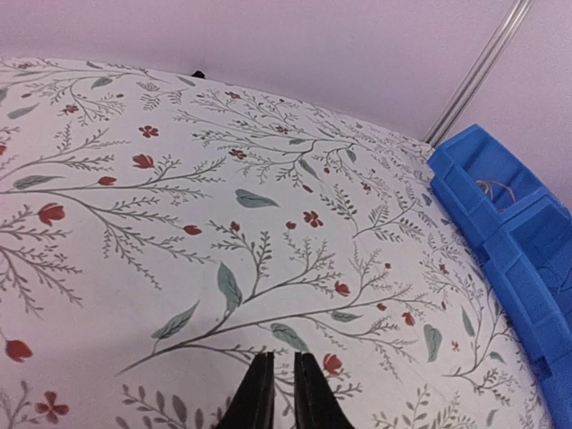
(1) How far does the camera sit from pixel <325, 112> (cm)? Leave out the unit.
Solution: 43.4
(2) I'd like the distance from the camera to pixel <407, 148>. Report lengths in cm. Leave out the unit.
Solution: 50.1
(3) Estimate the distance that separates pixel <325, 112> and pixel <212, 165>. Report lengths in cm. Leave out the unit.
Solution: 27.0
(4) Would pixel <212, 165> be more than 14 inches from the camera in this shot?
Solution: No
